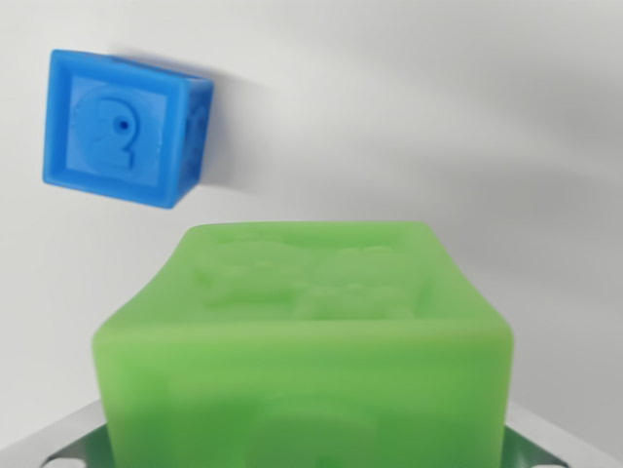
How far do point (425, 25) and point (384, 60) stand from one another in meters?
0.02

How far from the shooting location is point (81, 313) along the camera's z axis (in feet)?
0.90

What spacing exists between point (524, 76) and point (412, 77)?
0.05 meters

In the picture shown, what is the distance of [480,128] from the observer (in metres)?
0.24

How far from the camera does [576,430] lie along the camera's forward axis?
0.961 ft

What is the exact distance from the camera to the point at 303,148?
0.25 metres

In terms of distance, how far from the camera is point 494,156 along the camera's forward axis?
0.25m

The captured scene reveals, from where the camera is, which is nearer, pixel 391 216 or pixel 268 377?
pixel 268 377

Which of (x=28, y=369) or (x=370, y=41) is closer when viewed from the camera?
(x=370, y=41)

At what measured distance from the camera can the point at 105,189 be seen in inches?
8.02

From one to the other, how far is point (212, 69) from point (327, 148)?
67 millimetres

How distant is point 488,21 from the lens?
0.759ft

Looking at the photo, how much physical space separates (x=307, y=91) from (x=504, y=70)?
9.5 cm

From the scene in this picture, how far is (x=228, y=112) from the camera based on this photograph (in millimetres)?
244

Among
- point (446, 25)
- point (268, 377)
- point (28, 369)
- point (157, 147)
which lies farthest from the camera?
point (28, 369)

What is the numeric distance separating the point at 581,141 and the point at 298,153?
14.0 cm

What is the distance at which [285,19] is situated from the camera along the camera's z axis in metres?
0.23

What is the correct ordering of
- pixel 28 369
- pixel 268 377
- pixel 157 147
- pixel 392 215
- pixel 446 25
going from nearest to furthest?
pixel 268 377, pixel 157 147, pixel 446 25, pixel 392 215, pixel 28 369

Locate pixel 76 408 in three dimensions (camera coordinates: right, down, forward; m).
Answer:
(-0.143, 0.102, 0.293)

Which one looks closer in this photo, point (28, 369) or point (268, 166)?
point (268, 166)

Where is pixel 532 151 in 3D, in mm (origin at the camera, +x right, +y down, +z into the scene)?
(107, -42, 248)

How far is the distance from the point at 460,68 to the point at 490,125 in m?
0.03

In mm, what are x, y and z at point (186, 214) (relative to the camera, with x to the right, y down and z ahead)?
(-70, -11, 259)
